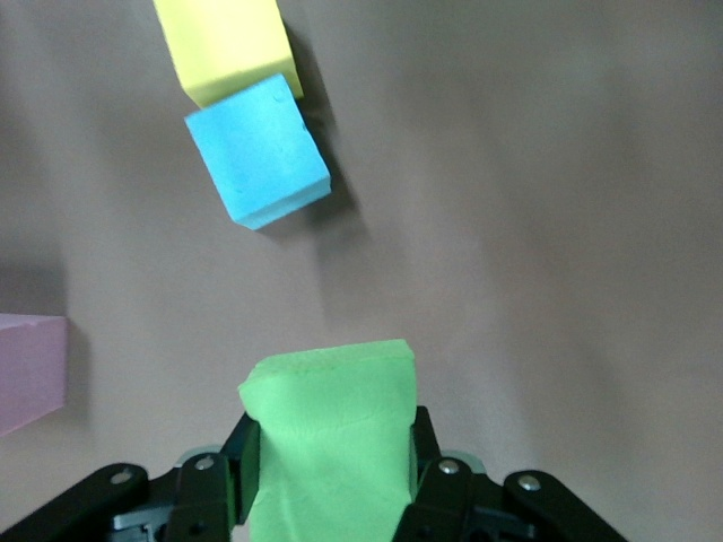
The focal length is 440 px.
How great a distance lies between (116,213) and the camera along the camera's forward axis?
11.40 inches

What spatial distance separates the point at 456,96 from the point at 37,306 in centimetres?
31.6

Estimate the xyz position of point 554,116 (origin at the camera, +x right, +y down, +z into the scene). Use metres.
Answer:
(0.131, -0.111, 0.302)

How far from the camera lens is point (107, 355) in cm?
29.2

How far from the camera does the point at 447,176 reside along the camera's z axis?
0.300m

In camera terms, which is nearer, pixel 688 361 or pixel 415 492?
pixel 415 492

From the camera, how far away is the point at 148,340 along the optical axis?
293 mm

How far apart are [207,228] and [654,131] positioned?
0.317 metres

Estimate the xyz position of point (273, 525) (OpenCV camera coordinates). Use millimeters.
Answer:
(-28, 77, 134)

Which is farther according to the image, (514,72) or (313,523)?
(514,72)

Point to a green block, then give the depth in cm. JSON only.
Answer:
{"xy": [329, 395], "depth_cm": 13.7}

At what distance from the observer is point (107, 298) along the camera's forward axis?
0.954 ft

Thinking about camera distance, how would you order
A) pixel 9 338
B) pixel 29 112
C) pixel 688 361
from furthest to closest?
pixel 688 361 → pixel 29 112 → pixel 9 338

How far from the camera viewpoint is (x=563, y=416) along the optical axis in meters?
0.307

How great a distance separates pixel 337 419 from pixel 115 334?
0.222 m

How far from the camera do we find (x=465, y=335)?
0.994 feet

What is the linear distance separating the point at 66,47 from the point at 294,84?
6.18 inches

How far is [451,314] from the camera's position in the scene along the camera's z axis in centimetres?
30.2
